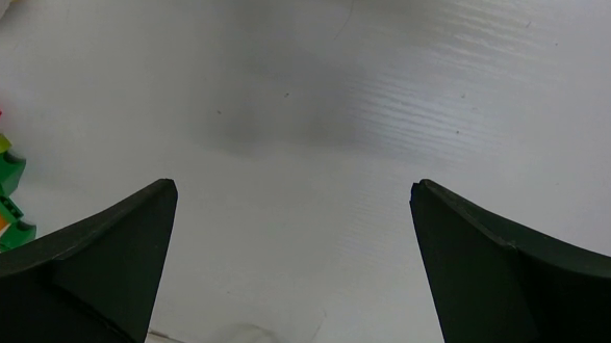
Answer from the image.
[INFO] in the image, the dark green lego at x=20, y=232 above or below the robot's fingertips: below
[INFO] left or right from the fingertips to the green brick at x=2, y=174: left
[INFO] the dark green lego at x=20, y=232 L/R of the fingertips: left
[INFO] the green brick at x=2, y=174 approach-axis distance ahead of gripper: 72 millimetres
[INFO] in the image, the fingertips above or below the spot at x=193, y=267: above
